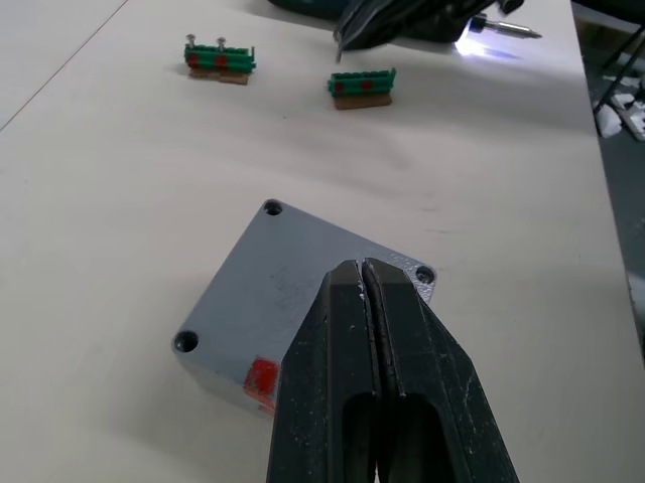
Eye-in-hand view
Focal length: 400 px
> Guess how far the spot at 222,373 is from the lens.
about 4.9 inches
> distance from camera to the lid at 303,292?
about 5.6 inches
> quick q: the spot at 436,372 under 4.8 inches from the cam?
yes
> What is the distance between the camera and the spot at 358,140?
about 10.6 inches
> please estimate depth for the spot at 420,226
about 9.3 inches
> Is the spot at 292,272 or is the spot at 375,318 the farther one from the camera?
the spot at 292,272
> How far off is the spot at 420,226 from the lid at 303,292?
about 4.7 inches
